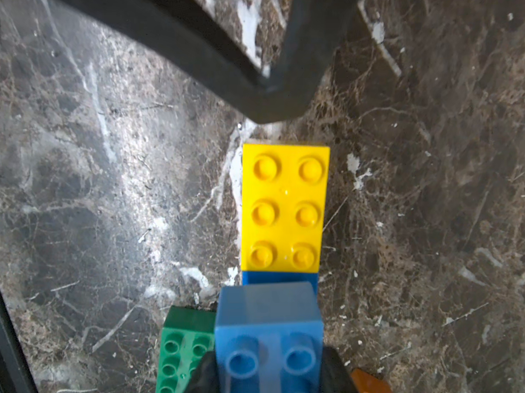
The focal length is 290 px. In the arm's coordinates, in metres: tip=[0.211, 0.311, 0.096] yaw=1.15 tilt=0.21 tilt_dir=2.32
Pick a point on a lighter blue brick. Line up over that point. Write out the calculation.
Lighter blue brick: at (269, 323)
Going straight down, the gripper lands at: (270, 366)
Gap right in the image ~ 0.000 m
Gap up in the image ~ 0.021 m
Image right, in the arm's axes = (cos(yaw), sin(yaw)) = (cos(1.15), sin(1.15)) = (0.408, 0.913)
Image up, in the arm's axes = (-sin(yaw), cos(yaw)) = (-0.913, 0.408)
Move = gap right * image right + gap up * image up = 0.000 * (0.408, 0.913) + 0.021 * (-0.913, 0.408) = (-0.019, 0.009) m
Goal = tip + move = (0.211, 0.311) + (-0.019, 0.009) = (0.192, 0.320) m
Length of the move = sqrt((-0.019)**2 + 0.009**2) = 0.021 m
Lined up before moving (within 0.02 m)? 0.021 >= 0.02, so no
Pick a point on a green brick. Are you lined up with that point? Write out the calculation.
Green brick: at (177, 364)
Going straight down, the gripper lands at: (270, 366)
Gap right in the image ~ -0.049 m
Gap up in the image ~ -0.059 m
Image right, in the arm's axes = (cos(yaw), sin(yaw)) = (cos(1.15), sin(1.15)) = (0.408, 0.913)
Image up, in the arm's axes = (-sin(yaw), cos(yaw)) = (-0.913, 0.408)
Move = gap right * image right + gap up * image up = -0.049 * (0.408, 0.913) + (-0.059) * (-0.913, 0.408) = (0.034, -0.069) m
Goal = tip + move = (0.211, 0.311) + (0.034, -0.069) = (0.245, 0.242) m
Length of the move = sqrt(0.034**2 + (-0.069)**2) = 0.077 m
Lined up (within 0.02 m)? 0.077 >= 0.02, so no
